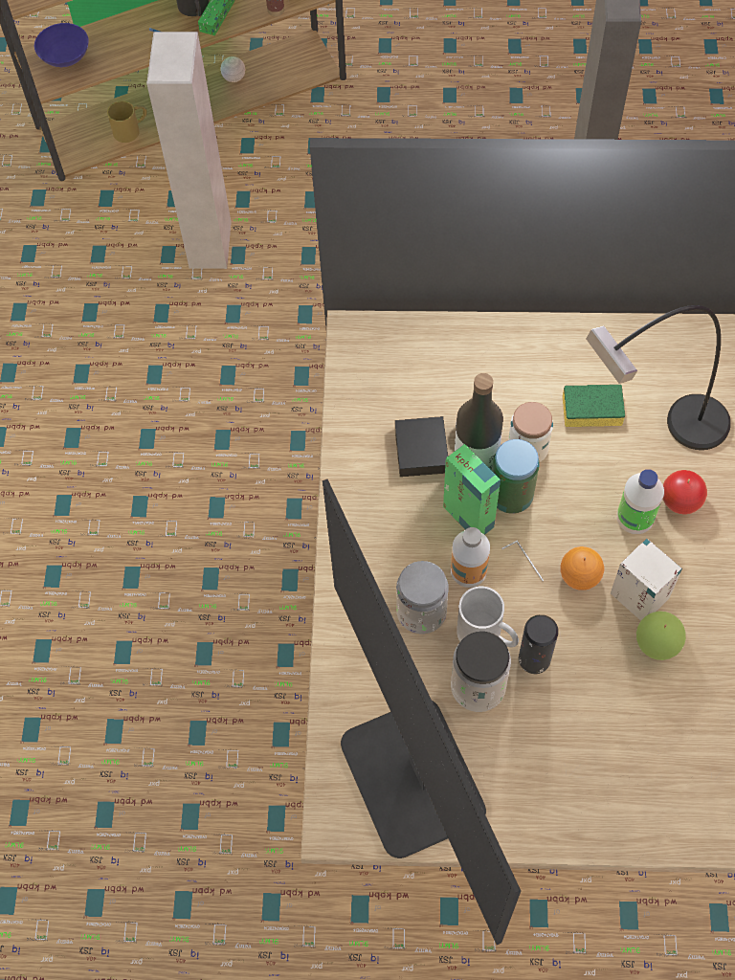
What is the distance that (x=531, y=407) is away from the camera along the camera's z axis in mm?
2373

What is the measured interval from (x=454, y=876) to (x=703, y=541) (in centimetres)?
105.3

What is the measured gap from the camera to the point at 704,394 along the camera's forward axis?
97.87 inches

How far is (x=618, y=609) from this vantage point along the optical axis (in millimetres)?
2318

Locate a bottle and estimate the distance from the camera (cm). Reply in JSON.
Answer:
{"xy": [640, 502], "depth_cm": 228.5}

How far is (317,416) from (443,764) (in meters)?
1.84

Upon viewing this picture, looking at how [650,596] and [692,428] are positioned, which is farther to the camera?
[692,428]

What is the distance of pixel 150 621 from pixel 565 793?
4.567 ft

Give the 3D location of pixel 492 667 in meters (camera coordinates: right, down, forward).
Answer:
(0.190, 0.270, 2.126)

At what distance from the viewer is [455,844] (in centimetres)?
197.3

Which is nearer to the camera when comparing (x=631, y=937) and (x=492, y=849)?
(x=492, y=849)

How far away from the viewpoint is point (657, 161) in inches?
89.14

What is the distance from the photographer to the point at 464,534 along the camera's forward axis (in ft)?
7.33

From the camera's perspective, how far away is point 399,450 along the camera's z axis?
2.43m

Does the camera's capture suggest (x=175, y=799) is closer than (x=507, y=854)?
No

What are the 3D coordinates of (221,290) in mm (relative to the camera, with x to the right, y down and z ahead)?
(-389, -532, 3719)

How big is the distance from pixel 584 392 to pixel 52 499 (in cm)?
153.1

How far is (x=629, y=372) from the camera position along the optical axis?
2.02 meters
